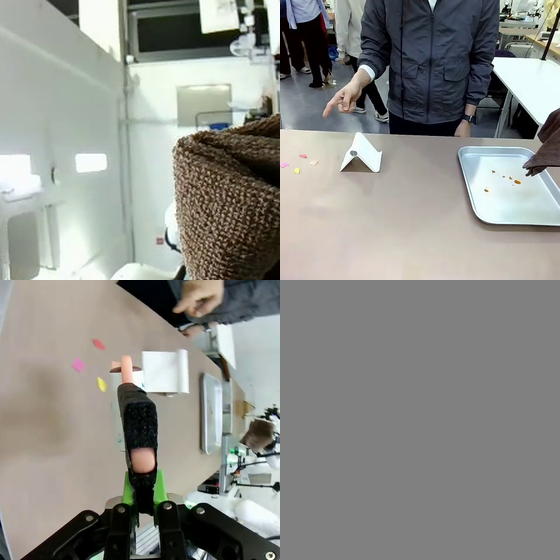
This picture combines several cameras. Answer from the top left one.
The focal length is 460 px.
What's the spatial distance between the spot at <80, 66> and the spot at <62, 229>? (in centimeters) 175.7 cm
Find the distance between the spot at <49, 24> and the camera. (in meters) 3.982 m
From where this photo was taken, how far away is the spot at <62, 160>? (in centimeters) 404.4 cm
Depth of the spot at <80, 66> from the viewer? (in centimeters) 472.5 cm
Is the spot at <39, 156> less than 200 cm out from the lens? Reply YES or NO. NO
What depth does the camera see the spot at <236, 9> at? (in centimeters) 477.3 cm
